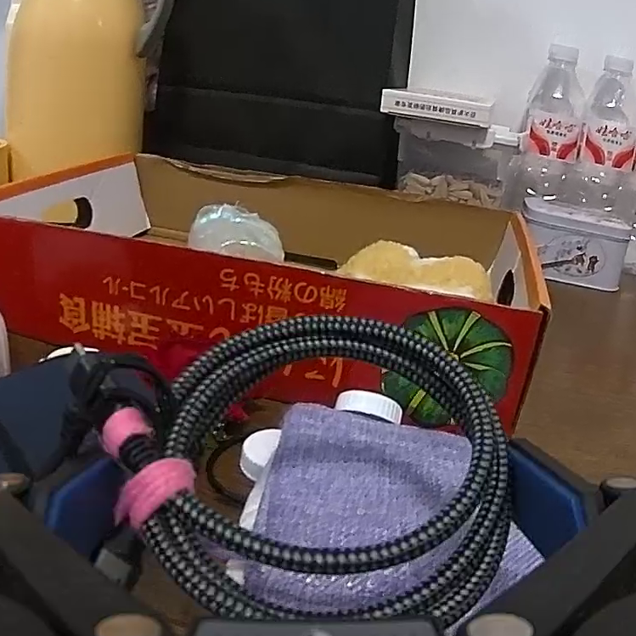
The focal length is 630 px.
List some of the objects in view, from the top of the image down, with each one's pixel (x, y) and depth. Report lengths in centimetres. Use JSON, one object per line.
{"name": "plastic water bottle", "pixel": [552, 128], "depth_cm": 60.6}
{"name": "clear plastic container", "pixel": [231, 229], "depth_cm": 39.9}
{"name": "purple cloth", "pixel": [334, 478], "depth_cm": 21.1}

